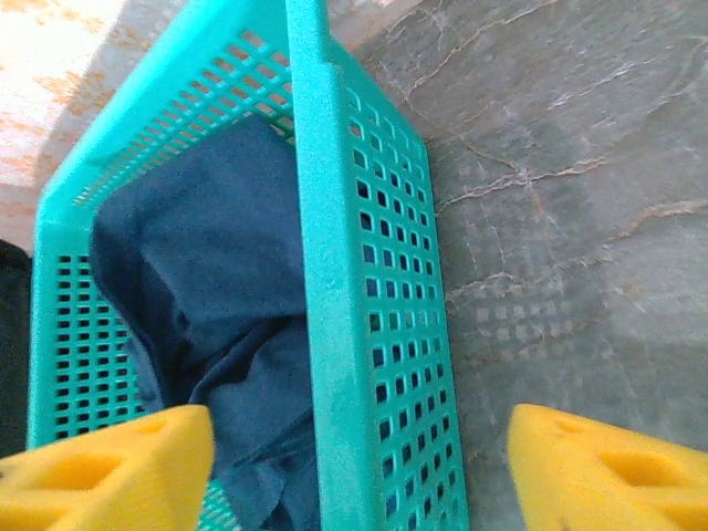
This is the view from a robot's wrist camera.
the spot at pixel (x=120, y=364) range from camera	36.2 centimetres
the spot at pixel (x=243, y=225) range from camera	20.3 centimetres
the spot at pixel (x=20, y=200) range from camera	46.0 centimetres
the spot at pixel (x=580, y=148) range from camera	16.3 centimetres
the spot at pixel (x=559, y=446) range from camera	7.2 centimetres
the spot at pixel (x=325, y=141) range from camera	10.5 centimetres
